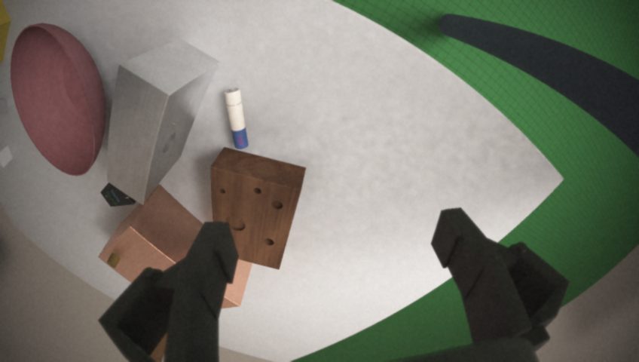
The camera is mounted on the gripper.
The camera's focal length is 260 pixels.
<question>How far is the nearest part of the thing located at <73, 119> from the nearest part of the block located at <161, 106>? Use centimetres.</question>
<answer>2</answer>
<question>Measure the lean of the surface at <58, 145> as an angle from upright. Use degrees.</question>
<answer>32</answer>
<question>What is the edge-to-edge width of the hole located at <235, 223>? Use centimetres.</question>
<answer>2</answer>
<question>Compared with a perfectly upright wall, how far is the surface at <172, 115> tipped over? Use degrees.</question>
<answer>0</answer>
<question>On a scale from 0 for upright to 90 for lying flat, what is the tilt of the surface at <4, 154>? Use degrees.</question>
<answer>0</answer>
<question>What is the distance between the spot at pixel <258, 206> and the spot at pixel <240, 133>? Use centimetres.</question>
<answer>6</answer>
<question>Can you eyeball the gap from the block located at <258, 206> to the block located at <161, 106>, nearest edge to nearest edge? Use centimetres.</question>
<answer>3</answer>
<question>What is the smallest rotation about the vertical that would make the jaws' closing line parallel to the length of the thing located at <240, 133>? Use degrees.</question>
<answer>90</answer>
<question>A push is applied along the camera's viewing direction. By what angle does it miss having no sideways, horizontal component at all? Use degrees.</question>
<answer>39</answer>
